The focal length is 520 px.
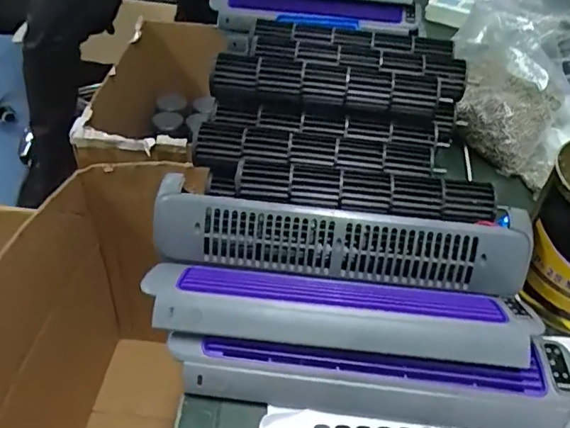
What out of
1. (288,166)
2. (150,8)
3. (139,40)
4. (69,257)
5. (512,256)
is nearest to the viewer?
(512,256)

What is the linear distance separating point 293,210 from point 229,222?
5.3cm

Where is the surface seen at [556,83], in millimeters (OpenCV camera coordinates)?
(315, -151, 604)

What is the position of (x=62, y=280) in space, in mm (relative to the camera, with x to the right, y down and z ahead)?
(-339, 101, 796)

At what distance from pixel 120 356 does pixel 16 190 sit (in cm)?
63.6

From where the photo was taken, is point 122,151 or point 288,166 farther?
point 122,151

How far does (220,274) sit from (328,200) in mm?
108

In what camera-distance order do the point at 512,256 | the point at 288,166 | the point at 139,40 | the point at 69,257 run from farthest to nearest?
the point at 139,40
the point at 69,257
the point at 288,166
the point at 512,256

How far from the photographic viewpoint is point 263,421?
0.362 meters

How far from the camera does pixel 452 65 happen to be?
0.524 metres

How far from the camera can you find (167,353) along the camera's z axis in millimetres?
1020

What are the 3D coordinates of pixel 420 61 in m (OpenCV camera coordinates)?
(0.138, -0.156, 0.533)

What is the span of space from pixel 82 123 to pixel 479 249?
2.210 feet

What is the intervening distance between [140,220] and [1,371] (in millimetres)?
304

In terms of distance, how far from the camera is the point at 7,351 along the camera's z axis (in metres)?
0.782

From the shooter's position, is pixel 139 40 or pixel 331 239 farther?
pixel 139 40

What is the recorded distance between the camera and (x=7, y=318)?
0.766 m

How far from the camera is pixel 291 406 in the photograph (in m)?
0.373

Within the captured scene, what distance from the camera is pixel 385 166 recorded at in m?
0.467

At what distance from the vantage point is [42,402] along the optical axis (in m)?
0.837

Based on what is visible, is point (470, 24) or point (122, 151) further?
point (122, 151)

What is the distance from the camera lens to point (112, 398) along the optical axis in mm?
971

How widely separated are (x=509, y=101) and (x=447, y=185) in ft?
0.662
